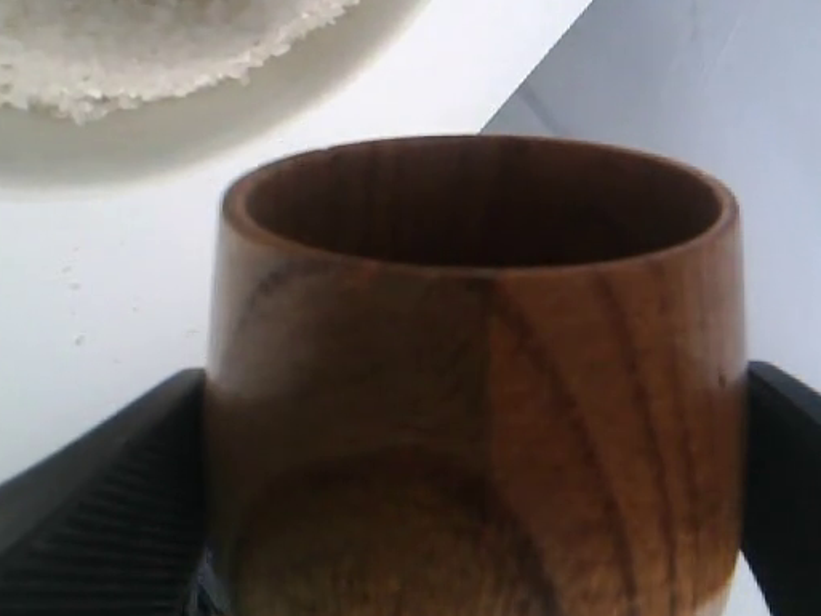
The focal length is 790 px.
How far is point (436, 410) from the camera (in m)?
0.08
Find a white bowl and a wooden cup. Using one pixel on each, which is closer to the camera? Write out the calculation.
White bowl: pixel (8, 149), depth ≈ 14.3 cm
Wooden cup: pixel (474, 394), depth ≈ 7.7 cm
Depths: 7.7 < 14.3
Answer: wooden cup
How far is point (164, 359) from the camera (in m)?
0.42
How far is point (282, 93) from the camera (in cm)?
18.1
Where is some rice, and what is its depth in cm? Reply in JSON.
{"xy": [98, 5], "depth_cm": 13.8}
